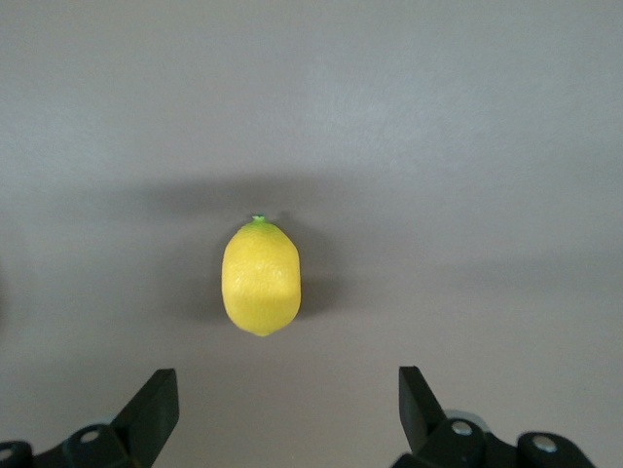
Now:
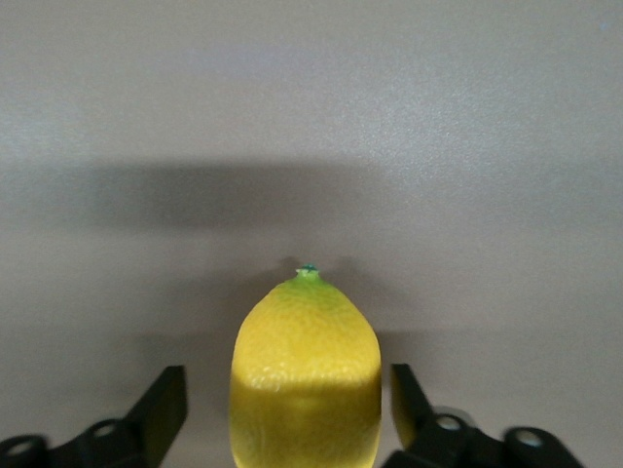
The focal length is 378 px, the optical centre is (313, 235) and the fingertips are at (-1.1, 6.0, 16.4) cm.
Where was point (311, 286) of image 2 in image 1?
[260, 223]
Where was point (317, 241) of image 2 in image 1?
[267, 201]
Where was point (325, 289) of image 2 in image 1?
[267, 224]
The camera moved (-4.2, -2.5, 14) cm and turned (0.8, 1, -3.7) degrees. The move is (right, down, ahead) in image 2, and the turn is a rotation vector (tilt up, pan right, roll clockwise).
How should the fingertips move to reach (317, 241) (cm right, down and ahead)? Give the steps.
Match in image 1: (267, 201)
Lens distortion: small
Without the rotation = (267, 201) rotated by (-0.8, -1, 3.7) degrees = (262, 203)
Parallax in x = 262 - 317 = -55 px
Pixels from centre = 262 - 313 = -51 px
Depth = (focal length * move right - pixels from centre * move ahead) / parallax = (378 * (-4.2) - (-51) * 14) / (-55) = (-1587.6 - (-714)) / (-55) = -873.6 / (-55) = 15.9 cm
Right of the camera = (x - centre x) * depth / focal length = (317 - 313) * 15.9 / 378 = 0.2 cm
Down from the camera = (y - centre y) * depth / focal length = (241 - 235) * 15.9 / 378 = 0.3 cm
Offset = (right, down, depth) - fingertips = (0.2, 0.3, 15.9) - (-1.1, 6.0, 16.4) = (1.3, -5.7, -0.5) cm
Would closing now pinch that exact spot? no
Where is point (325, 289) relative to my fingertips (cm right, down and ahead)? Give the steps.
Match in image 1: (267, 224)
Lens distortion: small
Without the rotation = (267, 224) rotated by (-0.8, -1, 3.7) degrees = (261, 226)
Parallax in x = 261 - 325 = -64 px
Pixels from centre = 261 - 313 = -52 px
Depth = (focal length * move right - pixels from centre * move ahead) / parallax = (378 * (-4.2) - (-52) * 14) / (-64) = (-1587.6 - (-728)) / (-64) = -859.6 / (-64) = 13.4 cm
Right of the camera = (x - centre x) * depth / focal length = (325 - 313) * 13.4 / 378 = 0.4 cm
Down from the camera = (y - centre y) * depth / focal length = (289 - 235) * 13.4 / 378 = 1.9 cm
Offset = (right, down, depth) - fingertips = (0.4, 1.9, 13.4) - (-1.1, 6.0, 16.4) = (1.5, -4.1, -3.0) cm
Would closing now pinch that exact spot? no
